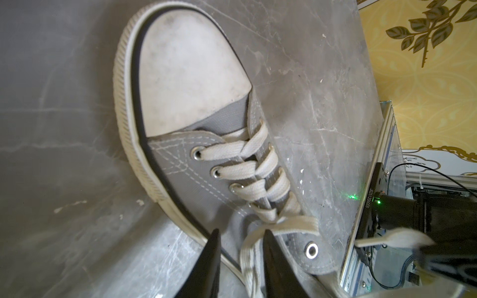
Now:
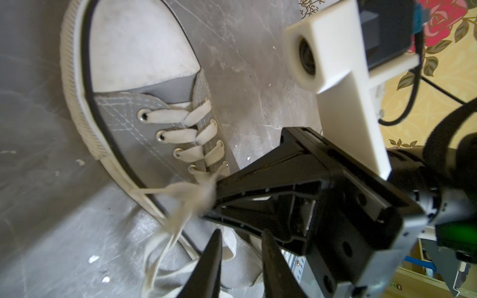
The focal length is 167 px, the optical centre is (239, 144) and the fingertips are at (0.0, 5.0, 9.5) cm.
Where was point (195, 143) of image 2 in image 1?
[255, 177]
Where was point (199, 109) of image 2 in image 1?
[256, 136]
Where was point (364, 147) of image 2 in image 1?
out of view
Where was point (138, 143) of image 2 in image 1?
[194, 183]
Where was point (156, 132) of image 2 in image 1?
[211, 169]
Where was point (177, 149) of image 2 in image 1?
[234, 184]
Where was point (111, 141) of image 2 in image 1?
[167, 185]
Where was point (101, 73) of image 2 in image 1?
[153, 115]
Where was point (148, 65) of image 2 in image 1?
[198, 97]
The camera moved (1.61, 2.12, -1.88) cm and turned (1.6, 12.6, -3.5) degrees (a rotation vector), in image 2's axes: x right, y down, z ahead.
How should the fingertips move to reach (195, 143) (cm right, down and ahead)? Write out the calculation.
In image 1: (255, 177)
Lens distortion: small
Corrected for the turn = (255, 177) rotated by (-1.6, -12.6, 3.5) degrees = (216, 182)
Shift in y = 182 − 143 = 39 px
Pixels from centre = 182 − 144 = 38 px
Depth = (focal length × move down − pixels from centre × move ahead) / shift = (167 × 2.12 − 38 × (-1.88)) / 39 = (354.04 − (-71.44)) / 39 = 425.48 / 39 = 10.9 cm
Right of the camera = (x − centre x) × depth / focal length = (195 − 239) × 10.9 / 167 = -2.9 cm
Down from the camera = (y − centre y) × depth / focal length = (143 − 144) × 10.9 / 167 = -0.1 cm
From the fingertips = (right, down, depth) − fingertips = (-2.9, -0.1, 10.9) − (0.0, 5.0, 9.5) = (-2.9, -5.1, 1.4) cm
Is that point where the fingertips would close? no
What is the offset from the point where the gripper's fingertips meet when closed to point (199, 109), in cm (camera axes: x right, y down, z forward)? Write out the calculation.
In image 1: (256, 136)
Lens distortion: small
Corrected for the turn = (256, 136) rotated by (-1.6, -12.6, 3.5) degrees = (219, 141)
Shift in y = 141 − 109 = 32 px
Pixels from centre = 141 − 144 = -3 px
Depth = (focal length × move down − pixels from centre × move ahead) / shift = (167 × 2.12 − (-3) × (-1.88)) / 32 = (354.04 − 5.64) / 32 = 348.4 / 32 = 10.9 cm
Right of the camera = (x − centre x) × depth / focal length = (199 − 239) × 10.9 / 167 = -2.6 cm
Down from the camera = (y − centre y) × depth / focal length = (109 − 144) × 10.9 / 167 = -2.3 cm
From the fingertips = (right, down, depth) − fingertips = (-2.6, -2.3, 10.9) − (0.0, 5.0, 9.5) = (-2.6, -7.3, 1.4) cm
Is that point where the fingertips would close? no
